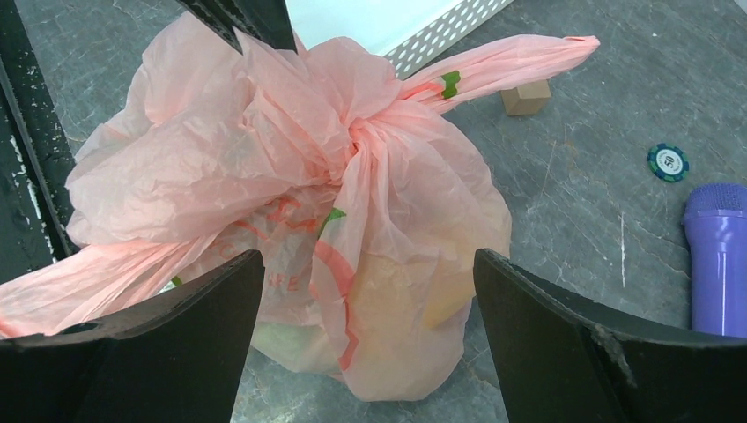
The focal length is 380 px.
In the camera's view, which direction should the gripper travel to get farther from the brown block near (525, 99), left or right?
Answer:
left
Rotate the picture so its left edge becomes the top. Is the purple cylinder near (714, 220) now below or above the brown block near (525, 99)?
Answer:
below
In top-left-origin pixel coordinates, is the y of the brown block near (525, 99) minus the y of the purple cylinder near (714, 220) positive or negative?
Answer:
negative
